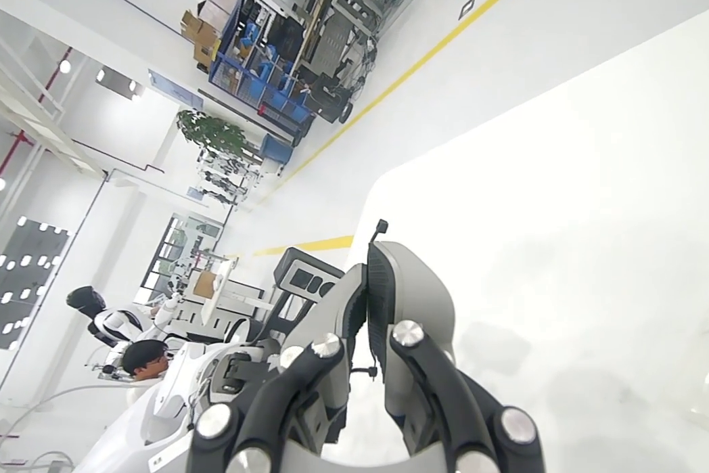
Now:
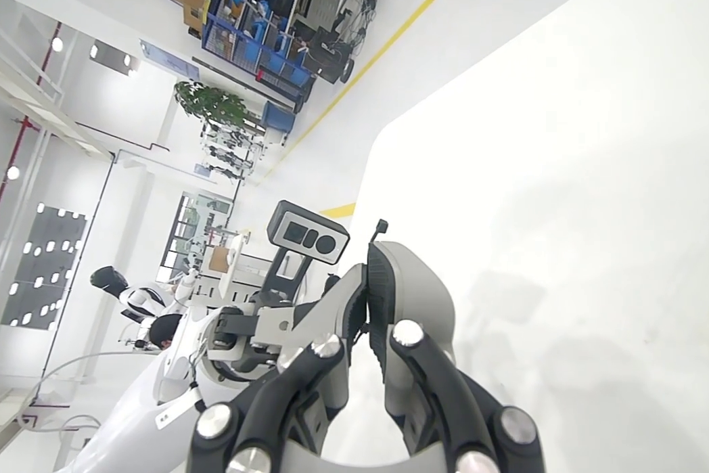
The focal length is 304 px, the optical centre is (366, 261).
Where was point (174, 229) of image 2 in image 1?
[159, 249]
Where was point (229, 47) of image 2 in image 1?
[234, 82]
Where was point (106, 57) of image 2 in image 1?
[112, 81]
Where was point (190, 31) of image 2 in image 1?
[199, 66]
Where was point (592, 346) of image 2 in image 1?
[574, 402]
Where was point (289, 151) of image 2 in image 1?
[285, 181]
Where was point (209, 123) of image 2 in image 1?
[207, 150]
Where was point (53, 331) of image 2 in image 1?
[13, 351]
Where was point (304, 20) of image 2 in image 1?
[308, 65]
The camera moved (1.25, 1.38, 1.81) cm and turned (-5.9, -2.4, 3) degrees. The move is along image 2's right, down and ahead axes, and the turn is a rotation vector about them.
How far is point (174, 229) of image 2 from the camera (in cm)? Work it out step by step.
Match in image 1: (159, 249)
Lens distortion: small
Corrected for the turn = (159, 249) rotated by (5.9, 2.4, -3) degrees = (175, 229)
Disparity in x = 175 - 174 = 1 px, too small to triangulate
Depth by eye ≈ 548.9 cm
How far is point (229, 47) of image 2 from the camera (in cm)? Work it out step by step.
Match in image 1: (234, 82)
Lens distortion: small
Corrected for the turn = (234, 82) rotated by (5.9, 2.4, -3) degrees = (230, 48)
Disparity in x = 230 - 229 = 1 px, too small to triangulate
Depth by eye ≈ 403.1 cm
